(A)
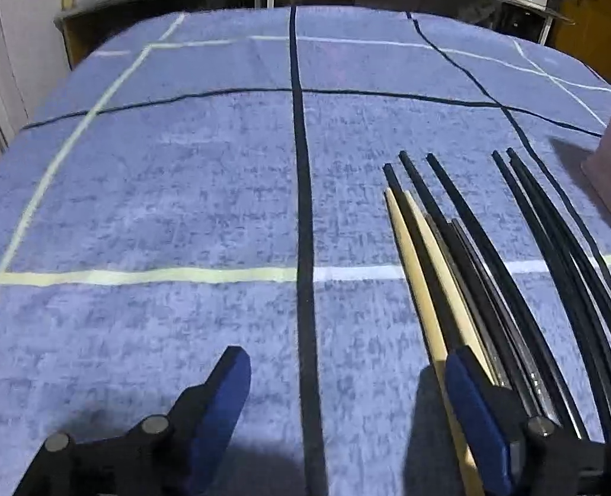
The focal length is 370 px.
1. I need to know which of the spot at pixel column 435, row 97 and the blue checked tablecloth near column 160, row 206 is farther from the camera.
The spot at pixel column 435, row 97.
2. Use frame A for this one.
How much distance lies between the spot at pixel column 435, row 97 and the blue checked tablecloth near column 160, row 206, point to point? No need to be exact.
Roughly 19 cm.
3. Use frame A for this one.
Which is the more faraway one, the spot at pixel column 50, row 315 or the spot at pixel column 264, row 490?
The spot at pixel column 50, row 315.
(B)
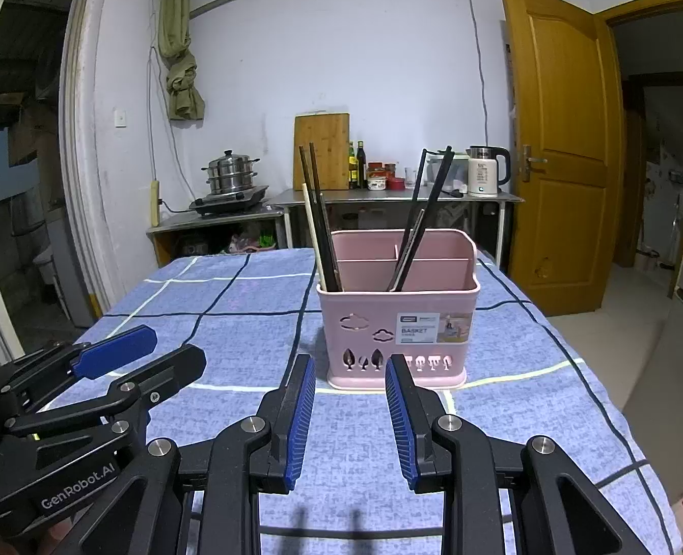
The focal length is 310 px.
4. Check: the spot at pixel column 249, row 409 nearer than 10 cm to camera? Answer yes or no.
No.
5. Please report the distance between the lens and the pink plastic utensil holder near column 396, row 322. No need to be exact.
Roughly 24 cm.
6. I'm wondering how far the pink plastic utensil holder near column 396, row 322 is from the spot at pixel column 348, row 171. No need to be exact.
Roughly 134 cm.
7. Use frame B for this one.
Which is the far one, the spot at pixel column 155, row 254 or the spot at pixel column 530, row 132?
The spot at pixel column 155, row 254.
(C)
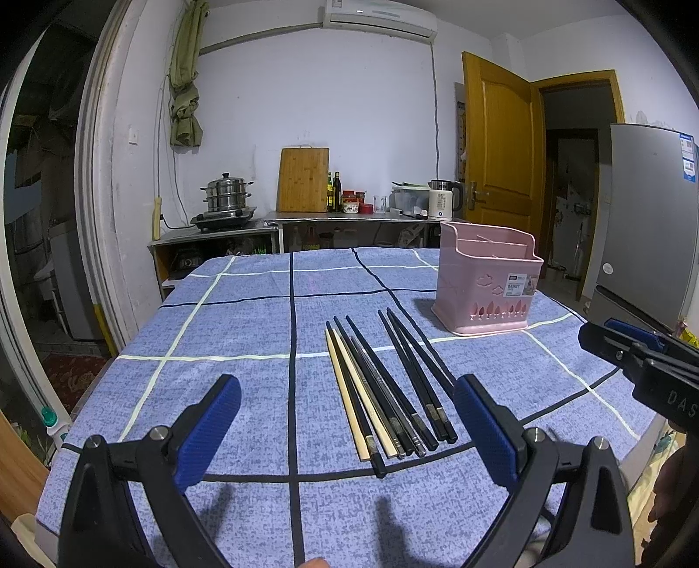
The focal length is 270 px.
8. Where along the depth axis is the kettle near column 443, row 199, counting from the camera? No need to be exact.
Roughly 120 cm.
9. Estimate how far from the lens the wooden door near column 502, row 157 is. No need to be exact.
Roughly 122 cm.
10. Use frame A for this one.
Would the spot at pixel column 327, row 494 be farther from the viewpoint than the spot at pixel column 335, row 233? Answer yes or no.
No.
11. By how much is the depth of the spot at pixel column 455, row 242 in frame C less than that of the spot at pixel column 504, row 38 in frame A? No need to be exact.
9 cm.
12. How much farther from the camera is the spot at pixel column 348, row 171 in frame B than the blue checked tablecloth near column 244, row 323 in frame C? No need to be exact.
115 cm.
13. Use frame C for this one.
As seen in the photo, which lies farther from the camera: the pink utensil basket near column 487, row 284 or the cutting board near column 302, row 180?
The cutting board.
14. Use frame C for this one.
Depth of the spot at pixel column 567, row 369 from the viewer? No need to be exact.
Roughly 24 cm.
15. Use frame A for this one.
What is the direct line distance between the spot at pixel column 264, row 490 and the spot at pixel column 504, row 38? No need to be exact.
Roughly 52 cm.
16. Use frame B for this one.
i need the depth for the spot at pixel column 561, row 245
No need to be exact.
Roughly 127 cm.
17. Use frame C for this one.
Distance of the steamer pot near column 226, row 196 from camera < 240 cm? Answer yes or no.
Yes.
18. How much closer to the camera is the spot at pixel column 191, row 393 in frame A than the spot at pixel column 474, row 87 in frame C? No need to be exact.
98 cm.
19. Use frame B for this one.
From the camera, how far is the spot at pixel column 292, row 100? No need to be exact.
Roughly 139 cm.
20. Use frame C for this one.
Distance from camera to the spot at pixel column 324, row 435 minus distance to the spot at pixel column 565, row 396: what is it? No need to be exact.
Roughly -3 cm.
